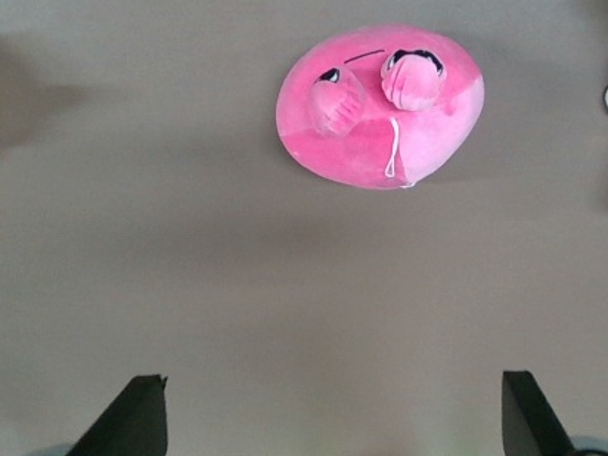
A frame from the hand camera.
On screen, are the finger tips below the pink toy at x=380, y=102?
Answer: Yes.
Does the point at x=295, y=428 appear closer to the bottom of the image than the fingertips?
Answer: Yes.
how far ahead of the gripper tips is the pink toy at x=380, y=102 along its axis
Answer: Around 11.6 inches forward.
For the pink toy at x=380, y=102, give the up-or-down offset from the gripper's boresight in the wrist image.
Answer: Jog 3.3 inches up.
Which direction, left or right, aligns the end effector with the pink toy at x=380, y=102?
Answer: My answer: right.
